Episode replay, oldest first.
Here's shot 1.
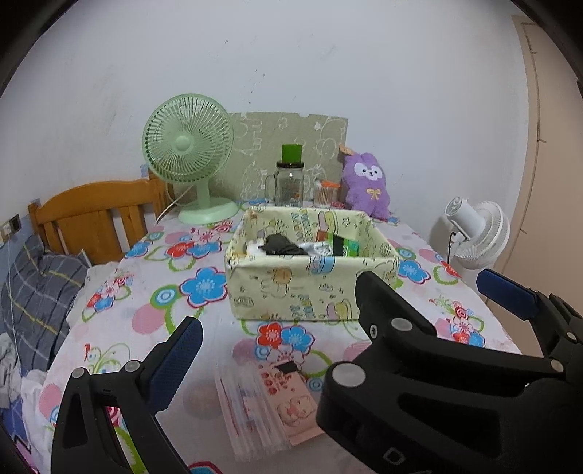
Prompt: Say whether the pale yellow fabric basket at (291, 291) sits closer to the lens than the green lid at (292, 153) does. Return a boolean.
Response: true

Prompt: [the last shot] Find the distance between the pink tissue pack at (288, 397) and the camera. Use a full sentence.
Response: The distance from the camera to the pink tissue pack at (288, 397) is 18.2 cm.

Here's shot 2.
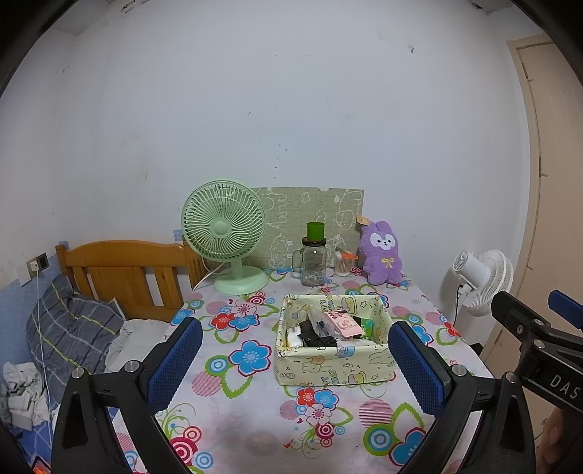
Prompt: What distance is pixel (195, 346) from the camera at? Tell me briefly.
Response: Looking through the camera, pixel (195, 346) is about 9.7 cm away.

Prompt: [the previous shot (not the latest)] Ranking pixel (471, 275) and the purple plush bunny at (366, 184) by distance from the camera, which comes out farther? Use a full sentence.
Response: Out of pixel (471, 275) and the purple plush bunny at (366, 184), the one further from the camera is pixel (471, 275).

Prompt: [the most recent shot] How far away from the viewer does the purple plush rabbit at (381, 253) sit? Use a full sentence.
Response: The depth of the purple plush rabbit at (381, 253) is 67.3 cm.

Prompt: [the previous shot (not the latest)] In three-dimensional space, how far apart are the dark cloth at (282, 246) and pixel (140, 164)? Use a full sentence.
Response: From the dark cloth at (282, 246) to pixel (140, 164) it is 65.5 cm.

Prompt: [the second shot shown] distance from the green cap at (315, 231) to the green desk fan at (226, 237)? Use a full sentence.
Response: A straight line from the green cap at (315, 231) to the green desk fan at (226, 237) would be 25.0 cm long.

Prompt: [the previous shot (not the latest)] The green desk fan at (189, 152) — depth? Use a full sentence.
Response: The z-distance from the camera to the green desk fan at (189, 152) is 40.2 cm.

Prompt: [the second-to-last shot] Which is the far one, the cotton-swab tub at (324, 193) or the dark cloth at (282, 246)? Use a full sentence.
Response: Comparing the dark cloth at (282, 246) and the cotton-swab tub at (324, 193), the more distant object is the cotton-swab tub.

